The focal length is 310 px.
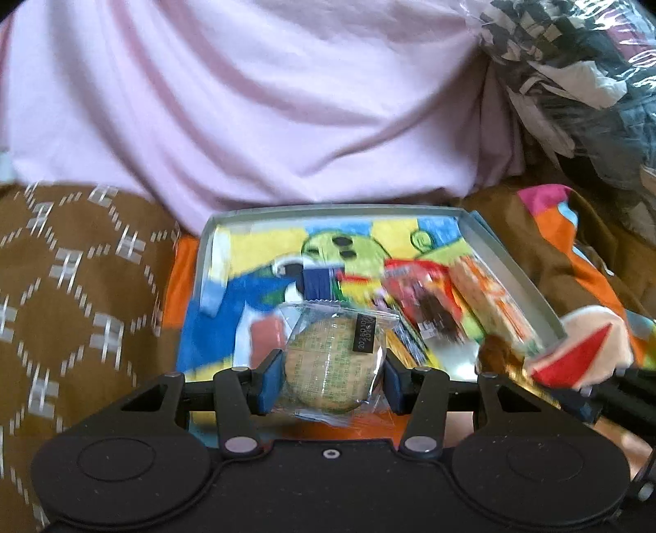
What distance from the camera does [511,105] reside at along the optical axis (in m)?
0.403

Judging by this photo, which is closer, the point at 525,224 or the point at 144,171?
the point at 144,171

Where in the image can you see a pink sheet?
(286, 102)

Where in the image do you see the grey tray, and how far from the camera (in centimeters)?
[509,271], 33.5 centimeters

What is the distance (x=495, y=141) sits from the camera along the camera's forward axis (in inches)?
18.17

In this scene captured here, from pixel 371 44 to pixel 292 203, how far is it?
0.906 ft

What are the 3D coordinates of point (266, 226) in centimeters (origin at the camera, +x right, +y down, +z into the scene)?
(-8.0, -7.0, 37.0)

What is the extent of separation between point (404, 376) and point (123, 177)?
1.170ft

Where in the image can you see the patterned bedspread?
[77, 311]

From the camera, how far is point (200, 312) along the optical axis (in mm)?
247

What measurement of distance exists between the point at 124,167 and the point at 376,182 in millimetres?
328

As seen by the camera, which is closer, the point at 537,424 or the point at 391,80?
the point at 537,424

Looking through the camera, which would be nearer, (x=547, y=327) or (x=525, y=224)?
(x=547, y=327)

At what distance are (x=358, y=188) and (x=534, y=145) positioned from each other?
392 millimetres

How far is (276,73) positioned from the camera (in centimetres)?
31.7

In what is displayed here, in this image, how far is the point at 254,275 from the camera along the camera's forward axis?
12.73 inches

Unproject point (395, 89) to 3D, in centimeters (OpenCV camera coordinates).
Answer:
(9.3, -27.9, 37.3)

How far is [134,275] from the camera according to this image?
226 millimetres

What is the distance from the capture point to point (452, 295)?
32.3 cm

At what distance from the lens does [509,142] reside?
45.3 cm
